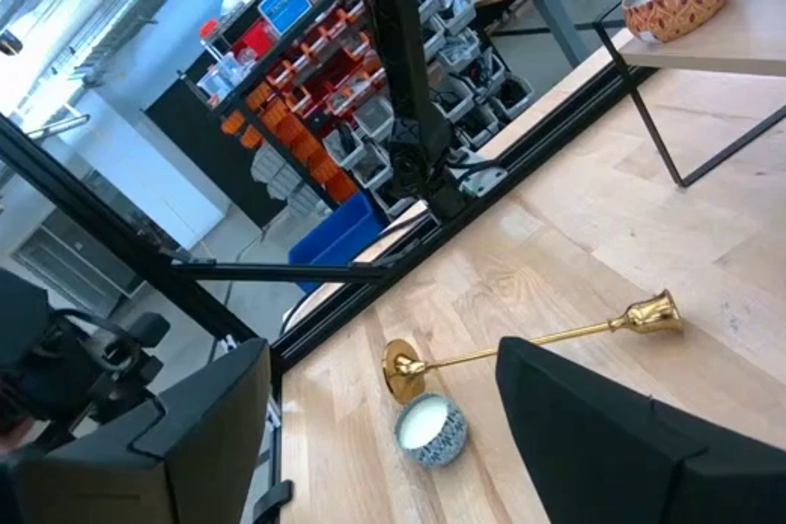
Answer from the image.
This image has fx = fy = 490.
Question: What's the overall length of the pale round candle at (425, 420)? Round it.
Answer: 0.06 m

Question: Of the two, the gold candle stick holder at (652, 316) and the pale round candle at (425, 420), which one is farther back?
Answer: The pale round candle

